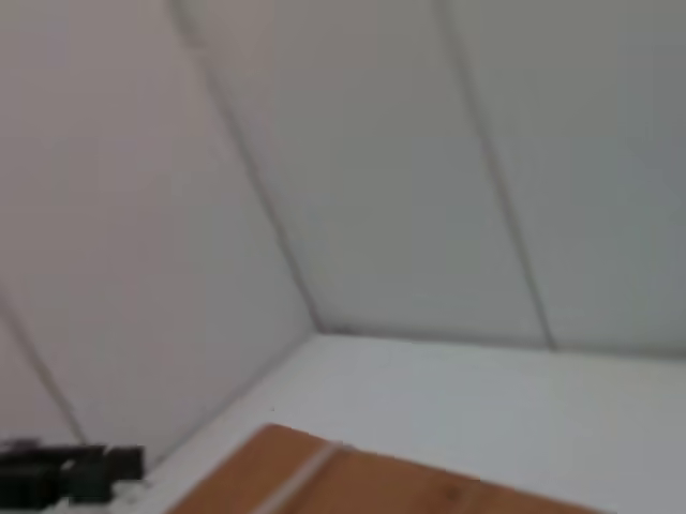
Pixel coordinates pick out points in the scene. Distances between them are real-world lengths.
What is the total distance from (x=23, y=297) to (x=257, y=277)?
0.33 metres

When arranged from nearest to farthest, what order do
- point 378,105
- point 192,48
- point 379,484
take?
point 379,484
point 378,105
point 192,48

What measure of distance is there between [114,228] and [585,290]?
565 mm

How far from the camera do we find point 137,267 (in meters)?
0.84

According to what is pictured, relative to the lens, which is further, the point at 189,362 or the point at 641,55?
the point at 189,362

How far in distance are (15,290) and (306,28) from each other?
17.51 inches

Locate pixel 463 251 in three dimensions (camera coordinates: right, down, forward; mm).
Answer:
(133, -9, 759)

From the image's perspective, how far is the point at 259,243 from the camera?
97.5 centimetres

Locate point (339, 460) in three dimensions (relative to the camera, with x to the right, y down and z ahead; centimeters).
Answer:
(-1.1, 21.0, 67.6)

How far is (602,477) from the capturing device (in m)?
0.53

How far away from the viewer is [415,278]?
0.83m

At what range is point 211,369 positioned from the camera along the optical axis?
0.92m

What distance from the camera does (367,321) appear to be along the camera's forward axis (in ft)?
3.06

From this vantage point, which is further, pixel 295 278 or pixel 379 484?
pixel 295 278

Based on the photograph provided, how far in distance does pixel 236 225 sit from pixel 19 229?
0.959 feet

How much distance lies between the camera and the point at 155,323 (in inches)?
33.87

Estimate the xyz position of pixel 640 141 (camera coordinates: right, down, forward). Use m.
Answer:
(0.248, -0.100, 0.561)

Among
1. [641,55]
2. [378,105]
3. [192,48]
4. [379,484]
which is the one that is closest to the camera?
[641,55]

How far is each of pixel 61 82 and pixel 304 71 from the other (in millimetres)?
290

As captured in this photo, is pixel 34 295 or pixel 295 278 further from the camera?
pixel 295 278

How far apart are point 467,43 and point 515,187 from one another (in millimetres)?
152

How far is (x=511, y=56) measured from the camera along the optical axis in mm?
600

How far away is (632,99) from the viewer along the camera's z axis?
0.55 m
